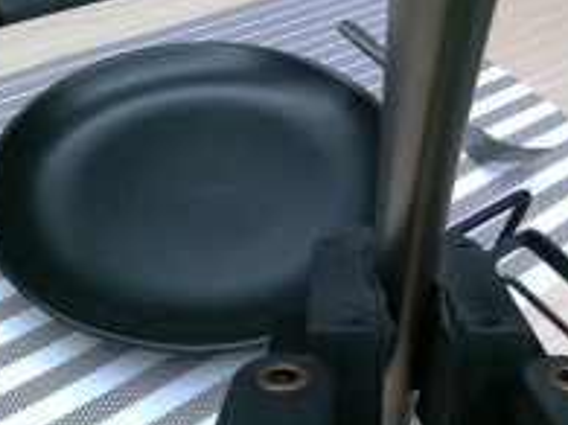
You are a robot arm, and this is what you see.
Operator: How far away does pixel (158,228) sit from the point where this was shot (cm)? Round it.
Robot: 31
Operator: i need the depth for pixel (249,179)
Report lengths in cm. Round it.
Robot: 34
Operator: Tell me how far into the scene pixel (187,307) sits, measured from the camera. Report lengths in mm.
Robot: 280
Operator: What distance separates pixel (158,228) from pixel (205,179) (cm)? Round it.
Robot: 4
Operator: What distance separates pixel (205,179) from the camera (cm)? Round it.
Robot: 34
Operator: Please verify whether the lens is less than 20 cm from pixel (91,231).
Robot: no
